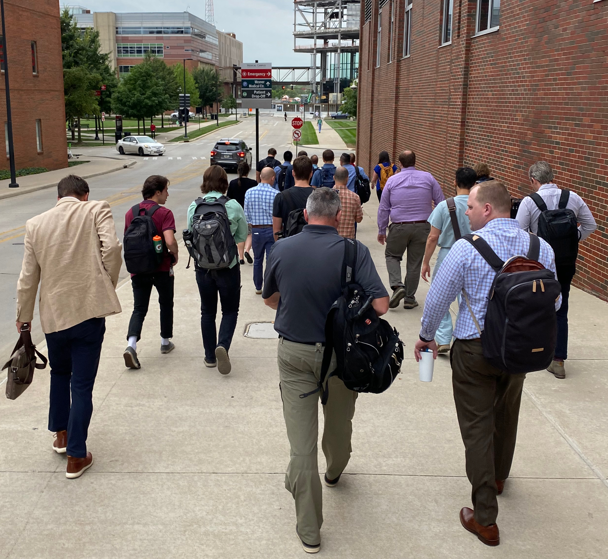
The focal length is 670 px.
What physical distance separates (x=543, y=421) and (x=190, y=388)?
3113 millimetres

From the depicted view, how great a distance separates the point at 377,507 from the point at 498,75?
10.8 metres

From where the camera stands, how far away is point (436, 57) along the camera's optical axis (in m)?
17.9

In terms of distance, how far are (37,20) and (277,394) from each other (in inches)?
1268

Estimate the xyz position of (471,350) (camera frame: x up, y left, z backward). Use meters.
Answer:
(-0.40, -0.93, -3.76)

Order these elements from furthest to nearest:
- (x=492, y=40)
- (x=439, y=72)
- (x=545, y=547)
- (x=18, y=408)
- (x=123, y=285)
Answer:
(x=439, y=72) → (x=492, y=40) → (x=123, y=285) → (x=18, y=408) → (x=545, y=547)

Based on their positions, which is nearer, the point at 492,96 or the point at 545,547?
the point at 545,547

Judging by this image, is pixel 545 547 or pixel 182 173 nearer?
pixel 545 547

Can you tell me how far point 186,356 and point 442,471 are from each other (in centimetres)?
335

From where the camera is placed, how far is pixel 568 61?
1008 centimetres

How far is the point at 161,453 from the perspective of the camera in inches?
195

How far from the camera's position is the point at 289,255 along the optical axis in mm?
3760

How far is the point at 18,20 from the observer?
102ft

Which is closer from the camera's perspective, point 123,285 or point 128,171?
point 123,285

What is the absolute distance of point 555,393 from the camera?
20.0ft

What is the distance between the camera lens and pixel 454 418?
18.4 feet

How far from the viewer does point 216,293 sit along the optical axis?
6508 mm

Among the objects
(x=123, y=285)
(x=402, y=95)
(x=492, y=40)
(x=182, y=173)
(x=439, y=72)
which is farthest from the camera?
(x=182, y=173)

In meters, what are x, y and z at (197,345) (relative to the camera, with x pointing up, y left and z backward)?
(-0.74, 1.19, -7.55)

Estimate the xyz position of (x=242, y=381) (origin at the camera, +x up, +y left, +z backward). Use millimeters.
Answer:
(-977, 592, -6453)

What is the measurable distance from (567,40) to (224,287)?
22.9 ft

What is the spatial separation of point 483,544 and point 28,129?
109 ft

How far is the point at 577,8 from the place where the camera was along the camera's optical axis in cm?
974
